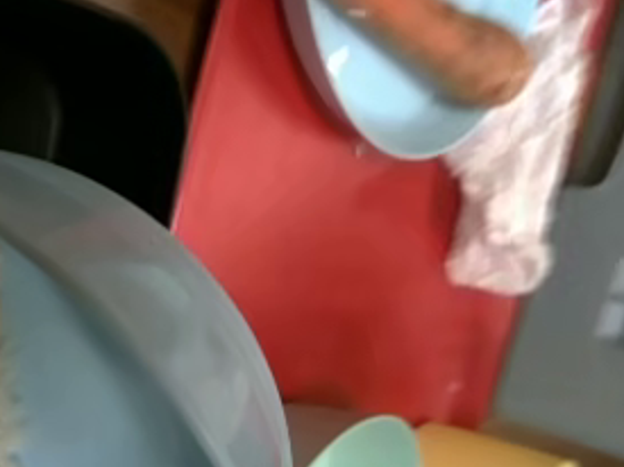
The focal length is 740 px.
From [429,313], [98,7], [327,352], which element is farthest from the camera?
[429,313]

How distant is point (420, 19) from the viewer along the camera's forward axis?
27.5cm

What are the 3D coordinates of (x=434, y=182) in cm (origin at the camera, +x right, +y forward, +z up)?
(6.0, 36.8, 2.5)

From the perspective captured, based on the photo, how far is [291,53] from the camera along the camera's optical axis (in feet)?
0.859

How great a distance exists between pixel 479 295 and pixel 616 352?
11.2 centimetres

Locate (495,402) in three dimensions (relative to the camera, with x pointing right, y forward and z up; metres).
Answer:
(0.130, 0.518, -0.120)

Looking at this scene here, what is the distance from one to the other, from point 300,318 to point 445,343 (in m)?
0.149

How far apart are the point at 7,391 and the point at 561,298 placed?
454 mm

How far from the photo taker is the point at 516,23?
35.8 centimetres

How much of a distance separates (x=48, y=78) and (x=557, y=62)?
0.269 meters

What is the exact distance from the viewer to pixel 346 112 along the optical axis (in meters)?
0.269

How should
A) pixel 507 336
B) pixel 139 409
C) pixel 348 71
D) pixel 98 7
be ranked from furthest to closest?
pixel 507 336 → pixel 348 71 → pixel 98 7 → pixel 139 409

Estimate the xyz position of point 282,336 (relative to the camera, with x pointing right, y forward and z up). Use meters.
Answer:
(-0.012, 0.298, -0.042)

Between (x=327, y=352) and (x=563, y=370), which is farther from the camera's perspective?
(x=563, y=370)

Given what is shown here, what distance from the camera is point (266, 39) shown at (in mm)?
251

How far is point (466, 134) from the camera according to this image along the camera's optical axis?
0.332 m

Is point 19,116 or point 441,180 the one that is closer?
point 19,116

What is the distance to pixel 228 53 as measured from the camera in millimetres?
238

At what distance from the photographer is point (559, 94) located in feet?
1.245

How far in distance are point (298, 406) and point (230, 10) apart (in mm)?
161

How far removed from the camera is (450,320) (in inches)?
16.73

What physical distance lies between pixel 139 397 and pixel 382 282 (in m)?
0.257

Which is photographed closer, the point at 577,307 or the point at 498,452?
the point at 498,452
